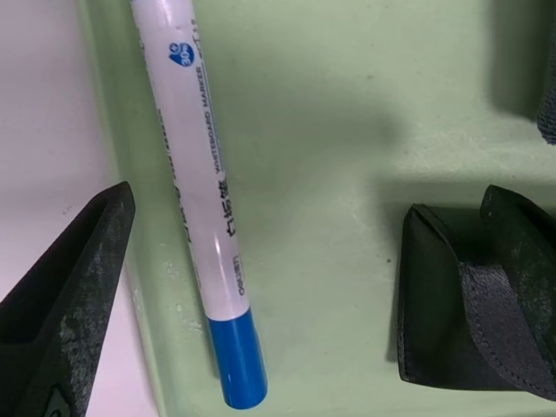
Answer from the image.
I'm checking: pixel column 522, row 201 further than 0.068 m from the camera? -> Yes.
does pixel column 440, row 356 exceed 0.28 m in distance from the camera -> No.
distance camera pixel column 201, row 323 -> 0.174 m.
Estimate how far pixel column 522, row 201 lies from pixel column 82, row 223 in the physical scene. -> 0.102 m.
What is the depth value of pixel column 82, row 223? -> 0.102 m.
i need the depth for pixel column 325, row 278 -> 0.171 m.
